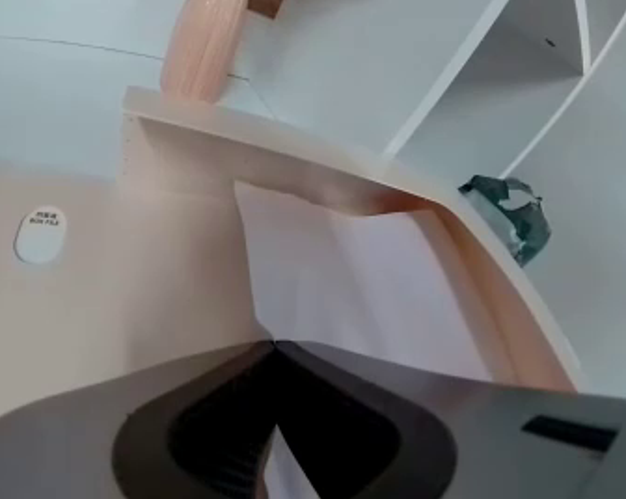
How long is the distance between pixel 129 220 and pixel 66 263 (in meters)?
0.034

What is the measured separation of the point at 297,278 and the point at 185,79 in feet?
0.591

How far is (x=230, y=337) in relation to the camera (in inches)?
4.74

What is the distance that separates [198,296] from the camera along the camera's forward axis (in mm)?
110

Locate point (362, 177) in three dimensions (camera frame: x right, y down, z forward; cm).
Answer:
(2.6, -3.6, 14.0)

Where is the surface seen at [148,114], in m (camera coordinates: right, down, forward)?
(-0.058, -0.047, 0.082)

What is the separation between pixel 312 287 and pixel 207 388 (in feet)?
0.253

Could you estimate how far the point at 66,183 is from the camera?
10.2 cm

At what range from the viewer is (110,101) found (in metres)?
0.154

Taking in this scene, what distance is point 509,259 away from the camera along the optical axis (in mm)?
163

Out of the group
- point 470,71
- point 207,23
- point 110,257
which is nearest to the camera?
point 110,257

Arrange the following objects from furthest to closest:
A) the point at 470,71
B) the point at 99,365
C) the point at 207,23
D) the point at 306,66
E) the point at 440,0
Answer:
the point at 470,71, the point at 306,66, the point at 207,23, the point at 440,0, the point at 99,365

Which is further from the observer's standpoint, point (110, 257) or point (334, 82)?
point (334, 82)

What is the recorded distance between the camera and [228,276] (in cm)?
13.0

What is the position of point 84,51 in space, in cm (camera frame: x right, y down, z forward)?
(-21.2, -18.2, 17.1)

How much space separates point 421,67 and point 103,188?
19.3 cm

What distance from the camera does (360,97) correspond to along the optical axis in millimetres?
183

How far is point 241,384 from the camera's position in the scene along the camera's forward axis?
0.290 feet

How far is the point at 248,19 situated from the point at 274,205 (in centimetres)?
25.8

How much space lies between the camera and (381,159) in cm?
16.2

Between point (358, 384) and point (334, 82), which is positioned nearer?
point (358, 384)

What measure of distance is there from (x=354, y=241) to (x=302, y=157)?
0.064 m

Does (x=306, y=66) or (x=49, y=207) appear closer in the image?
(x=49, y=207)
